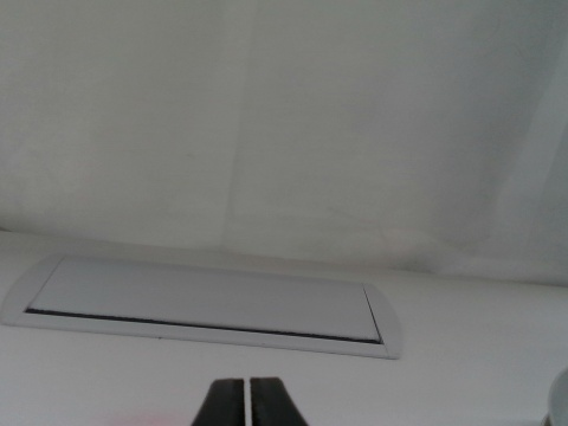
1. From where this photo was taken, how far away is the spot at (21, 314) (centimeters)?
The spot at (21, 314) sits about 43.6 centimeters away.
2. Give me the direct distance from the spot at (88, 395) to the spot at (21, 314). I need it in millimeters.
The distance is about 113 millimeters.
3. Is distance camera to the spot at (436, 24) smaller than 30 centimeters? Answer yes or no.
no
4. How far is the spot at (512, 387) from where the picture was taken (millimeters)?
Somewhere near 442 millimeters.
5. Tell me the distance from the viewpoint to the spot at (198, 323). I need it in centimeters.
Looks like 46.1 centimeters.
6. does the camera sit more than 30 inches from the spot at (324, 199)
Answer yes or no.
no
